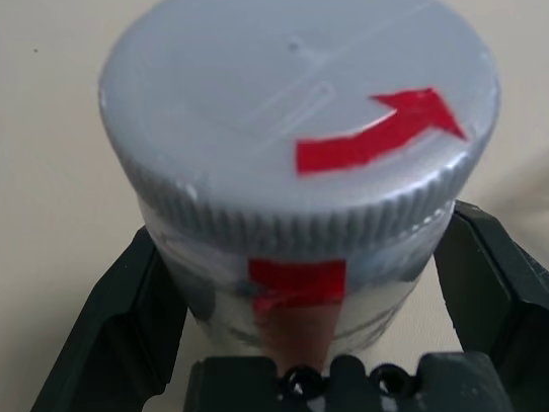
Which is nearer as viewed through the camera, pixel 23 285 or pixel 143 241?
pixel 143 241

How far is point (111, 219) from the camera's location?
175mm

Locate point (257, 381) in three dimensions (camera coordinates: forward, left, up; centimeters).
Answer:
(6.3, 0.3, -2.8)

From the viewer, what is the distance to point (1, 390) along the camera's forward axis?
0.449 ft

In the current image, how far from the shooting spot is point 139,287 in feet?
0.28

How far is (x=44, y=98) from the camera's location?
221 mm

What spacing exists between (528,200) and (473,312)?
11.8 cm

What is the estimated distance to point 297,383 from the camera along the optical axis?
2.52 inches

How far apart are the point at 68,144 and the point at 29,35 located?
111mm

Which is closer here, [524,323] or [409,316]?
[524,323]

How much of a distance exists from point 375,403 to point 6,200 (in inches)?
7.29

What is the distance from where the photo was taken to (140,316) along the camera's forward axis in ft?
0.26

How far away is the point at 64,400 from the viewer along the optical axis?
6.4cm

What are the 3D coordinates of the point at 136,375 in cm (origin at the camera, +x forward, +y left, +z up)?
(8.5, 2.9, -3.6)

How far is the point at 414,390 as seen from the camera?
0.202ft

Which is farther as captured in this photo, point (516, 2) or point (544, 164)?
point (516, 2)

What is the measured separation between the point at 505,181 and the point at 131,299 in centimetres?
17.9

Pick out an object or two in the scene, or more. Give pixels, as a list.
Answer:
- red arrow [378, 132]
- round grey cap [296, 136]
